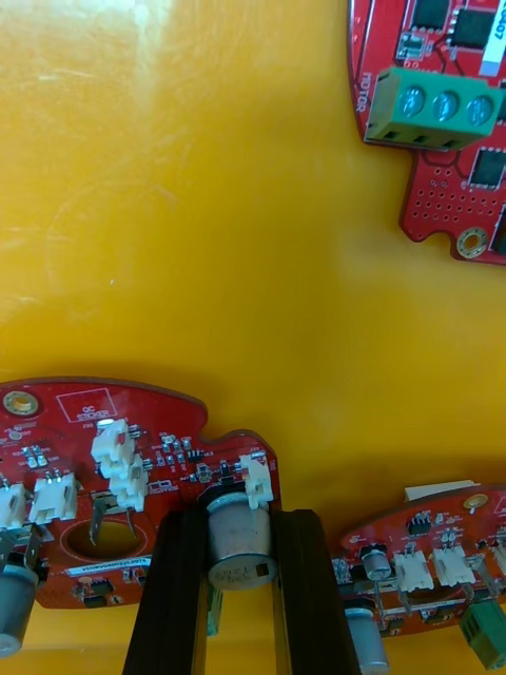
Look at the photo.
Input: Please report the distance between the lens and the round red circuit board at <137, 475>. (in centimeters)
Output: 9.2 centimeters
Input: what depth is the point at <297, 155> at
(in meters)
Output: 0.077 meters
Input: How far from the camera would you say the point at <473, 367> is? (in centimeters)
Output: 10.1 centimeters
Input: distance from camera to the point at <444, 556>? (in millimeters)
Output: 111 millimeters
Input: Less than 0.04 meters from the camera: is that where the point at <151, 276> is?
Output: no
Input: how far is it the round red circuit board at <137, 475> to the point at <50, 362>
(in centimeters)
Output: 3.1 centimeters
